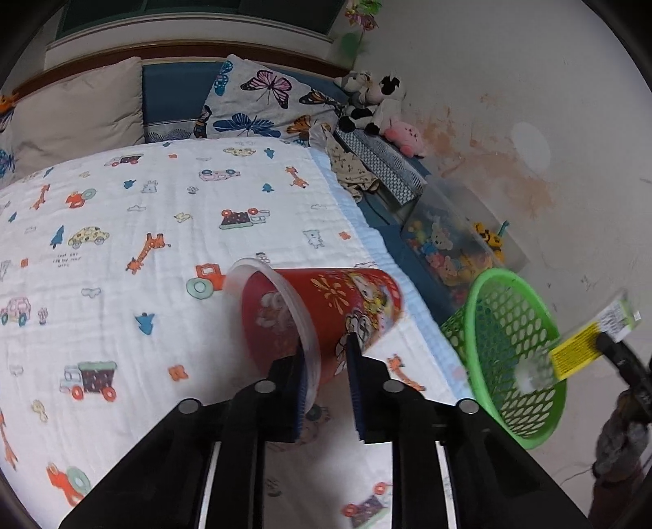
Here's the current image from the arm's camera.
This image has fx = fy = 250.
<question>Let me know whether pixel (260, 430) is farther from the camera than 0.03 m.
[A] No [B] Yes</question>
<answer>[B]</answer>
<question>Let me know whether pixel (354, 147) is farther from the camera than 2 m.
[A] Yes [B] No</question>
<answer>[B]</answer>
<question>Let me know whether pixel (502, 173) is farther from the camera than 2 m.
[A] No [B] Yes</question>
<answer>[A]</answer>
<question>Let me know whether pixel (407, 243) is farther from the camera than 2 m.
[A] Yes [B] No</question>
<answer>[B]</answer>
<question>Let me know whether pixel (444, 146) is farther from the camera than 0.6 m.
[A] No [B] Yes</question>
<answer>[B]</answer>
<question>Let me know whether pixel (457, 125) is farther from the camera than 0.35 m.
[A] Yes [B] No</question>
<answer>[A]</answer>
